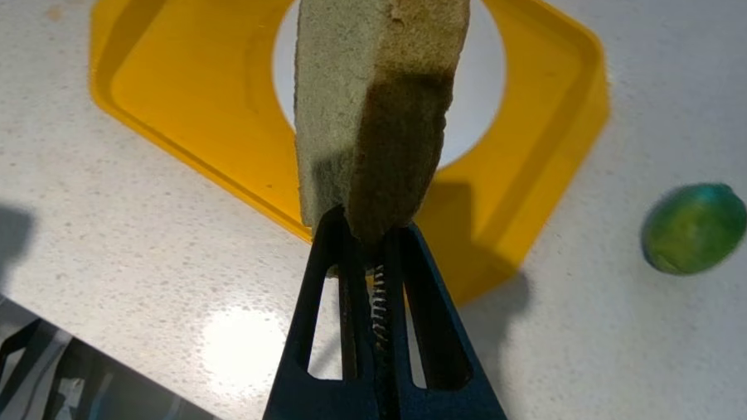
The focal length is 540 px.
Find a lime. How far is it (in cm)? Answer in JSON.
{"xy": [696, 228], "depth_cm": 42.3}
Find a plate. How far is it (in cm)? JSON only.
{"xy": [482, 89], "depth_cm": 46.6}
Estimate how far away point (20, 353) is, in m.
1.21
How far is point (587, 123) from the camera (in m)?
0.45
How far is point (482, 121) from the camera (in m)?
0.46
